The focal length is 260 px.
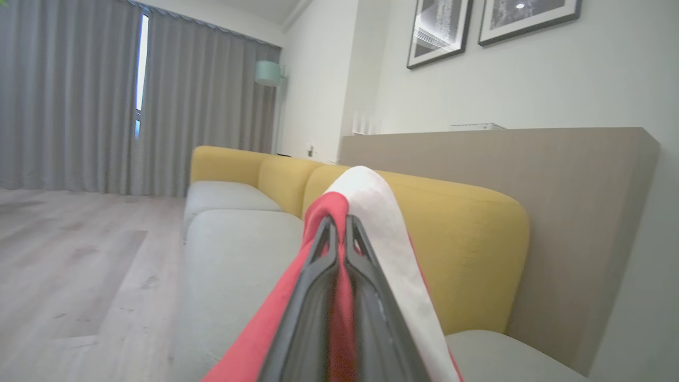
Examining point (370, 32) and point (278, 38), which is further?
point (278, 38)

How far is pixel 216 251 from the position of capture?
82.3 centimetres

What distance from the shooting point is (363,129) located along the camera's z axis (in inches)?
74.03

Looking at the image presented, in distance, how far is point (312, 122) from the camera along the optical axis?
231.0 centimetres

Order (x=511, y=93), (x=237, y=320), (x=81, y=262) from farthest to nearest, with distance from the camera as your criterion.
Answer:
(x=81, y=262), (x=511, y=93), (x=237, y=320)

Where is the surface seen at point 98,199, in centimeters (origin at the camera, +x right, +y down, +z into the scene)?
(-231.9, -3.3, 241.3)

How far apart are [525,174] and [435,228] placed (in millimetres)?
378

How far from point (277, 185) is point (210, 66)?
79.10 inches

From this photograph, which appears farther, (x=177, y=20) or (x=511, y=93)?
(x=177, y=20)

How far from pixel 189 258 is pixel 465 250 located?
2.786 feet

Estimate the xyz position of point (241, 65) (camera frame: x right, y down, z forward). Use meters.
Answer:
(-1.192, -1.668, 3.106)

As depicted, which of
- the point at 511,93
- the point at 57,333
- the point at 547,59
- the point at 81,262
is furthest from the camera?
the point at 81,262

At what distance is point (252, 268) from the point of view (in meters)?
0.720

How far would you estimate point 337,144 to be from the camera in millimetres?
1889

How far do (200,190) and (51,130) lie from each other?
1.985m

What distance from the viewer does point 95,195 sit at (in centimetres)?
253.7

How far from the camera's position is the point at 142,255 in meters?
1.451

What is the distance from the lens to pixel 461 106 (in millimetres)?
1343

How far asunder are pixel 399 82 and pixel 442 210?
4.328 feet

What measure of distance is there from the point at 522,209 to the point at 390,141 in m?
0.789

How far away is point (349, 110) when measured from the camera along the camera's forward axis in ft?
6.095

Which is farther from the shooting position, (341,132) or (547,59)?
(341,132)

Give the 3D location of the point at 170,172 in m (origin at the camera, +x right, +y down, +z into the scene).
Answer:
(-1.956, -0.351, 2.950)
